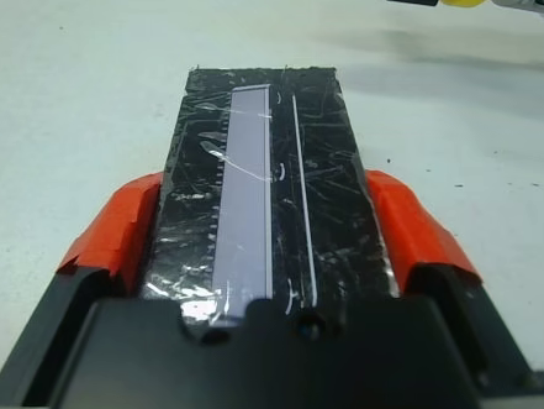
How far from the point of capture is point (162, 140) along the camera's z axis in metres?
0.18

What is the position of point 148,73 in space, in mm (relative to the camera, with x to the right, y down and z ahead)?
(-72, -77, 219)

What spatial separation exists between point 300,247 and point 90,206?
0.312 ft

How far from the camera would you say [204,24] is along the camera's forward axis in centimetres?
27.0

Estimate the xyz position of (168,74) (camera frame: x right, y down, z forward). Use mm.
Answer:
(-61, -76, 220)

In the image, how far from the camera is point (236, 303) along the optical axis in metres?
0.09

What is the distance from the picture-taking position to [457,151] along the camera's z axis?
181 millimetres

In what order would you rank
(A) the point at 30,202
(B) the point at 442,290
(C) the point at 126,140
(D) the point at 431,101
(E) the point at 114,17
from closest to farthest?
(B) the point at 442,290 < (A) the point at 30,202 < (C) the point at 126,140 < (D) the point at 431,101 < (E) the point at 114,17

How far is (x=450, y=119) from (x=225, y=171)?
14.3 centimetres

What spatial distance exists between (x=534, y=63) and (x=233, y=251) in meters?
0.26

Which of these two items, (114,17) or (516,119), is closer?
(516,119)

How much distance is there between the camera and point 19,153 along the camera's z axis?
16.6cm

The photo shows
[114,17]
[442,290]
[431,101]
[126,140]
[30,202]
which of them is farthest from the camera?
[114,17]

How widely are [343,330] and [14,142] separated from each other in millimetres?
181

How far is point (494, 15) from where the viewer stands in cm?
30.6

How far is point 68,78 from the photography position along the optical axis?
8.31 inches

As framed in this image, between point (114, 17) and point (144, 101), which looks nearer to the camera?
point (144, 101)

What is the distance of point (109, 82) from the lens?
21.1 cm

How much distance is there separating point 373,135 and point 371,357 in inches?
5.94

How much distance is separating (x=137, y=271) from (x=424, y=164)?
0.14 m

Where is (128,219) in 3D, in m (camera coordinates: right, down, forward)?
(-0.037, 0.004, 0.095)

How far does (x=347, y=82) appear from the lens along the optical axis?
8.74 inches
